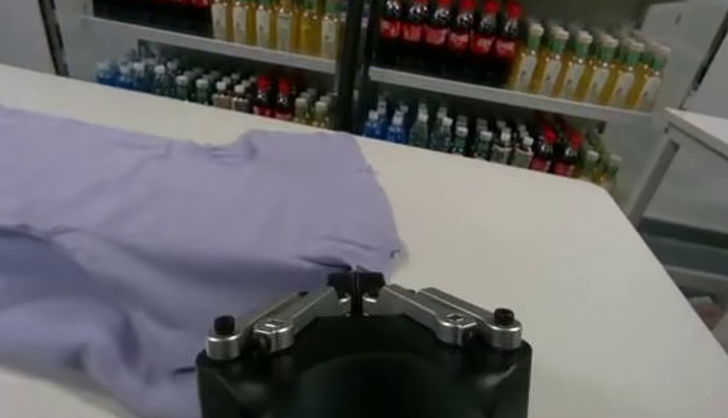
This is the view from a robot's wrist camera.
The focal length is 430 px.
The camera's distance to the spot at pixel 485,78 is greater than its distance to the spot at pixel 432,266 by 1.0 meters.
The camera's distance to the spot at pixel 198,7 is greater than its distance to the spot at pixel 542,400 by 1.1 meters.
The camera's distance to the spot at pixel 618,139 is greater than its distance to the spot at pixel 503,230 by 1.1 meters.
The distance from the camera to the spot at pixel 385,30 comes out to 1.3 meters.
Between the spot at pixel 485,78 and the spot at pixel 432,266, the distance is 1.1 meters.
